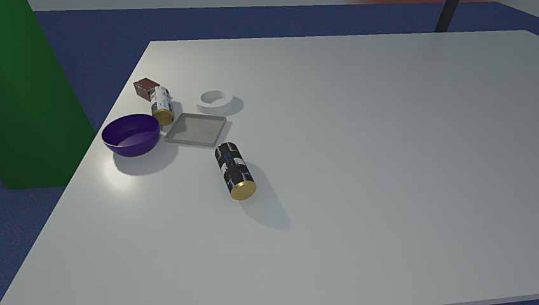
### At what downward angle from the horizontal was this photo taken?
42 deg

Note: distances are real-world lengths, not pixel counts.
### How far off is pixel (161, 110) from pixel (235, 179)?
31.9 centimeters

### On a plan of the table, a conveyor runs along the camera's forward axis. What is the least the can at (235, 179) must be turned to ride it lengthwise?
23 deg

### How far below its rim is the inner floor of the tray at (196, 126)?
1.2 centimeters

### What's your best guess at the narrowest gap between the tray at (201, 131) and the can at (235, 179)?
5.1 centimeters

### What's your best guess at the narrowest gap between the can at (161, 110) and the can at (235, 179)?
19.7 centimeters

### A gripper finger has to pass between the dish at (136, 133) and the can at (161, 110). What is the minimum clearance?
0.8 centimeters

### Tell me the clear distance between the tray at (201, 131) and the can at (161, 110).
0.8 centimeters

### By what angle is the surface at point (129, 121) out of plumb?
14 deg

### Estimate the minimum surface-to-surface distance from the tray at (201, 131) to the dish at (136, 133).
1.1 centimeters

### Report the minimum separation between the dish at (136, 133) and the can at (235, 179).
15.4 centimeters

